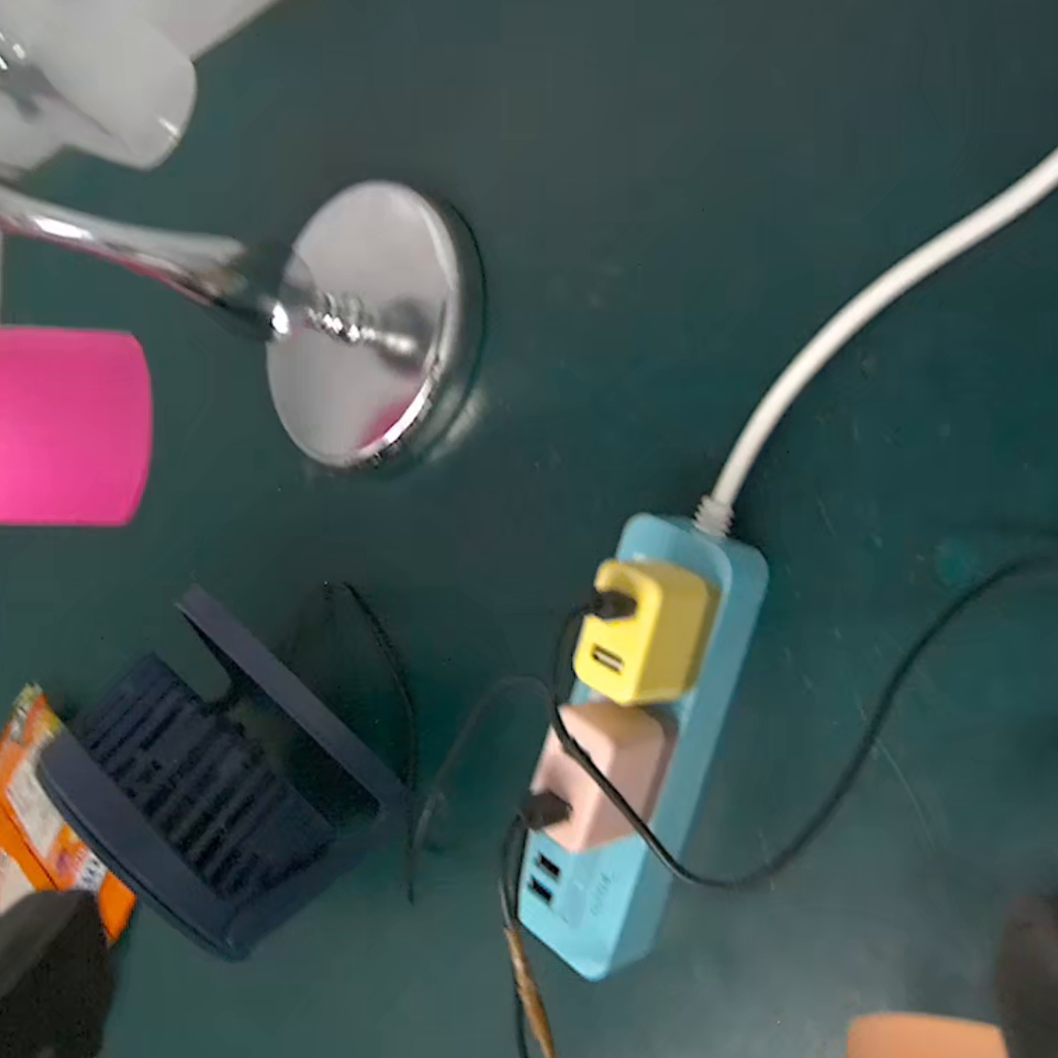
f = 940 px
In this picture, how far from the camera is the yellow adapter at (x=636, y=654) (metres)? Answer in a sentence. Answer: The camera depth at the yellow adapter at (x=636, y=654) is 0.318 metres.
Wider than 0.1 metres? I mean the yellow adapter at (x=636, y=654). (Y/N) Answer: N
I'd like the distance from the camera to the light-blue power strip at (x=589, y=899). Answer in metres. Answer in a sentence. Answer: Looking through the camera, the light-blue power strip at (x=589, y=899) is about 0.354 metres away.
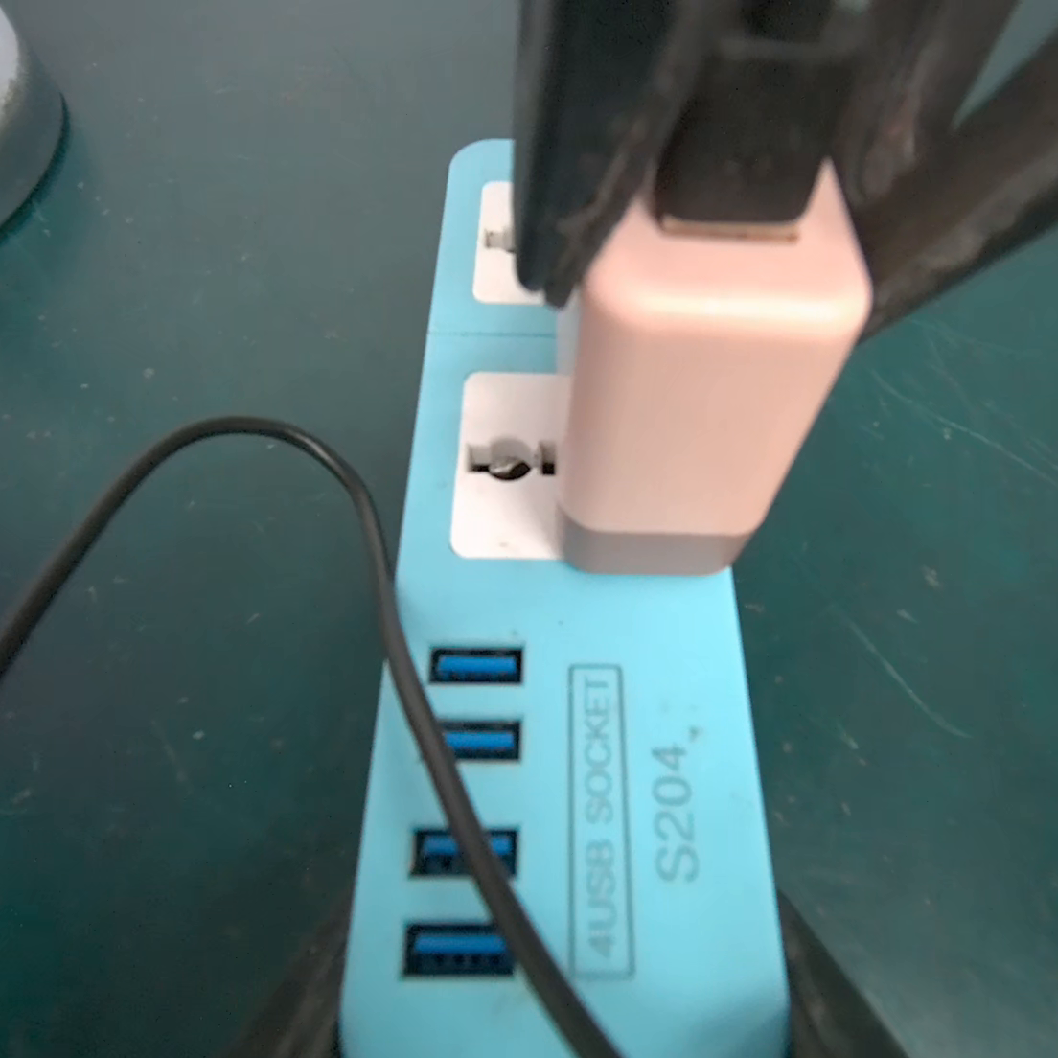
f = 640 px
In this picture, how far from the camera is the light-blue rectangular power strip at (x=616, y=793) (metres)? Answer in a sentence. Answer: The camera depth at the light-blue rectangular power strip at (x=616, y=793) is 0.076 metres.
Wider than 0.052 metres? I mean the pink plug adapter at (x=712, y=321). (Y/N) Answer: N
I'd like the distance from the camera to the pink plug adapter at (x=712, y=321). Answer in metres. Answer in a sentence. Answer: Looking through the camera, the pink plug adapter at (x=712, y=321) is about 0.057 metres away.
